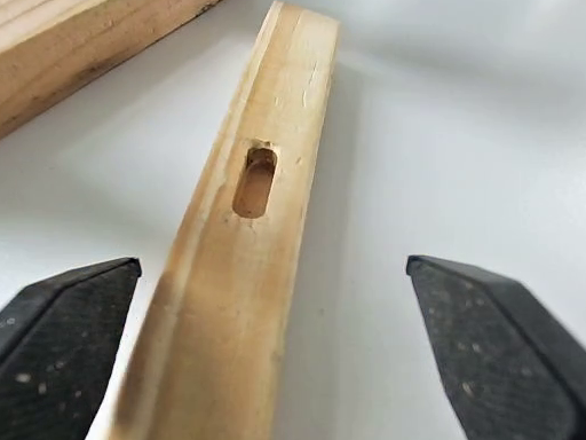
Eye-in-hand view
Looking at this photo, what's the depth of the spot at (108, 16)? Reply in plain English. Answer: Relative to the camera, the spot at (108, 16) sits at a depth of 14.9 cm.
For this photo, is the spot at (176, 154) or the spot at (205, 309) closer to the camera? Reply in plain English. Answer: Of the two, the spot at (176, 154) and the spot at (205, 309), the one nearest the camera is the spot at (205, 309).
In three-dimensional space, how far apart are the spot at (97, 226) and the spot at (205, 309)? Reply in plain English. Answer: From the spot at (97, 226) to the spot at (205, 309) it is 5.4 cm.
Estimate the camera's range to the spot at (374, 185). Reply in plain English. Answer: The camera sees the spot at (374, 185) at a depth of 14.8 cm.
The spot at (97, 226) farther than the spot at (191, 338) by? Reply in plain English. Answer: The camera's distance to the spot at (97, 226) is greater than its distance to the spot at (191, 338) by 3.1 cm.
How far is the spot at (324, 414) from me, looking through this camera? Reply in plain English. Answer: The spot at (324, 414) lies at roughly 9.5 cm from the camera.
